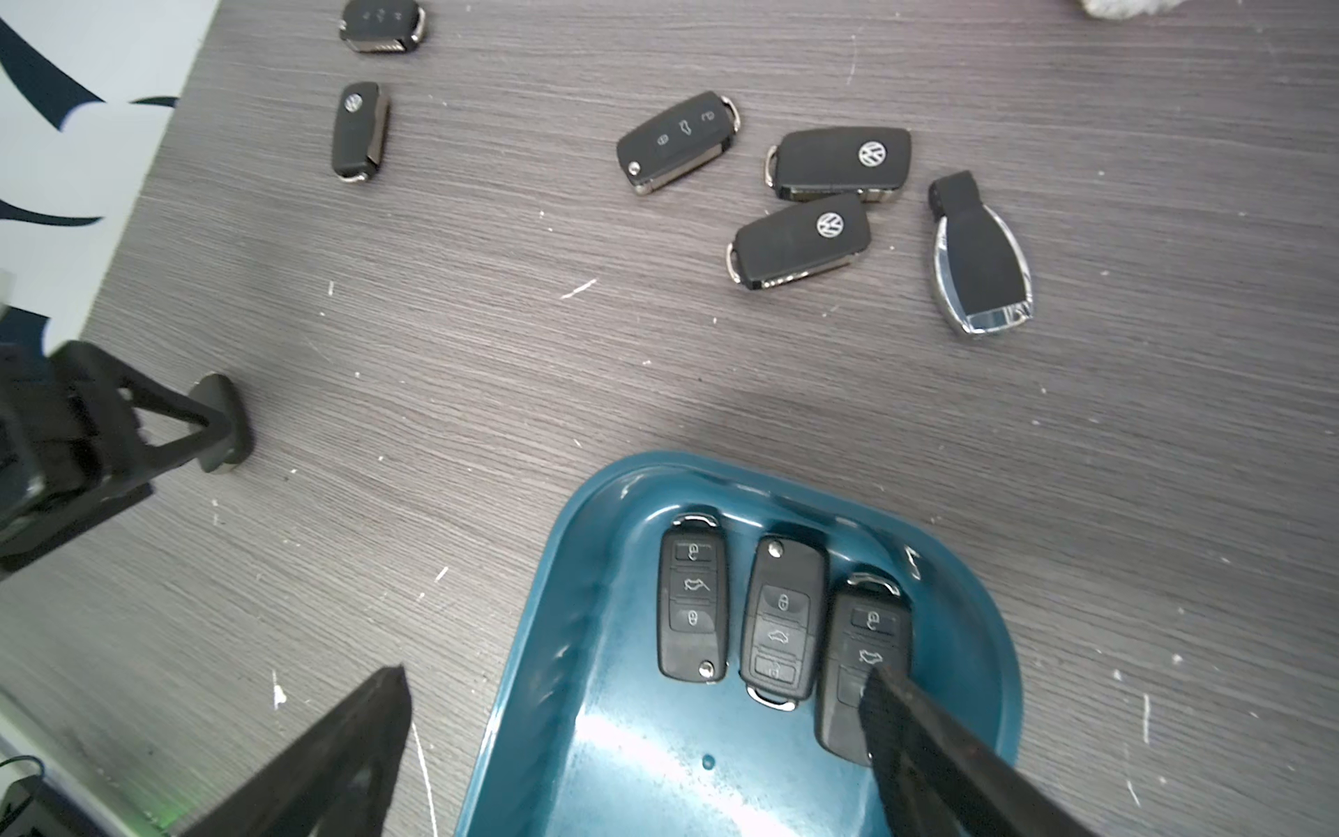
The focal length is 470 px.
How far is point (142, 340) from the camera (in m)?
0.38
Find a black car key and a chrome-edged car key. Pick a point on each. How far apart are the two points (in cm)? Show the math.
Black car key: at (681, 137), depth ≈ 26.0 cm
Chrome-edged car key: at (983, 277), depth ≈ 21.1 cm
Gap across the image ≈ 15.9 cm
Depth gap = 26.0 − 21.1 = 4.9 cm
Straight-line distance = √(gap across the image² + depth gap²) = √(15.9² + 4.9²) = 16.6 cm
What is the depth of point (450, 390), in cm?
29.3
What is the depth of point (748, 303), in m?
0.25
